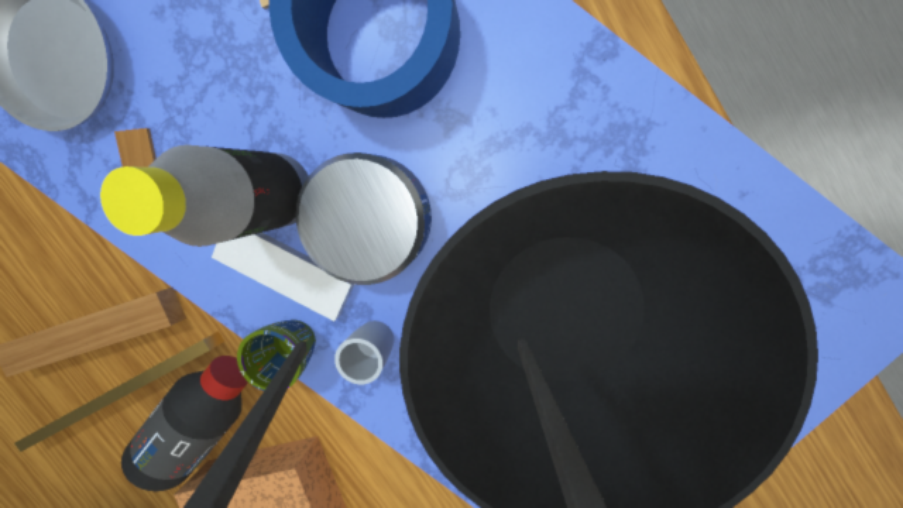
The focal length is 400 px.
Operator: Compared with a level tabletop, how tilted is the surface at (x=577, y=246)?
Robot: around 1 degree
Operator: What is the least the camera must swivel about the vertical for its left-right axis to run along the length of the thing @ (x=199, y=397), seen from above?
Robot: around 49 degrees
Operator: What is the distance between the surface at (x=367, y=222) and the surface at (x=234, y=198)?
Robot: around 8 cm
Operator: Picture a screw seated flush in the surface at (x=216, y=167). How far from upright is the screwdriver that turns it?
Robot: around 62 degrees
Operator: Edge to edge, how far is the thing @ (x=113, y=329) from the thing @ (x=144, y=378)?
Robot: around 2 cm
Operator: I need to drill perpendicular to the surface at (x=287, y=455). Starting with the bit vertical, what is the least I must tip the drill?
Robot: around 90 degrees
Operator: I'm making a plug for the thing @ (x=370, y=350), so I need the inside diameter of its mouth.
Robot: around 3 cm
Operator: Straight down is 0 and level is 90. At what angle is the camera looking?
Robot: around 13 degrees
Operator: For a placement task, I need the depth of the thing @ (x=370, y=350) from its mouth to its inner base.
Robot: around 3 cm
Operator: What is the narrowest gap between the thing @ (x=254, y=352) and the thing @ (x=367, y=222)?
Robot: around 5 cm
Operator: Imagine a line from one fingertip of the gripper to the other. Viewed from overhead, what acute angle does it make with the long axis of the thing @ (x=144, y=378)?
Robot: around 29 degrees
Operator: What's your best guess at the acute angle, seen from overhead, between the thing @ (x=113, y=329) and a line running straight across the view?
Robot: around 18 degrees
